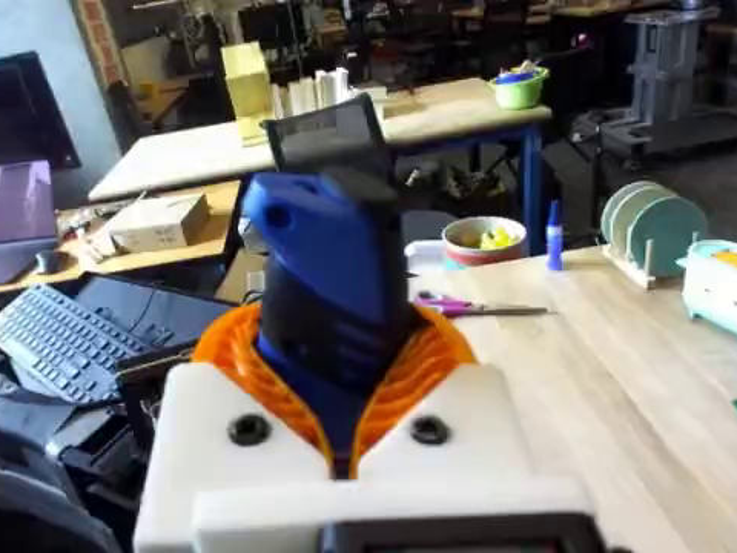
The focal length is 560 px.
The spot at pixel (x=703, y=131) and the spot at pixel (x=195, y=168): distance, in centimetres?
About 313.9 centimetres
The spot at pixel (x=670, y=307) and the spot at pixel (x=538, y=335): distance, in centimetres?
About 20.1 centimetres
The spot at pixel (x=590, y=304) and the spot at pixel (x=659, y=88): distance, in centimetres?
About 333.5 centimetres
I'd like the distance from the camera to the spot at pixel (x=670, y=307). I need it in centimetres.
About 82.6 centimetres
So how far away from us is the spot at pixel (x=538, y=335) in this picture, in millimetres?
About 787 millimetres
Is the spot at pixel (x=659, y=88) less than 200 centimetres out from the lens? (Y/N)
N
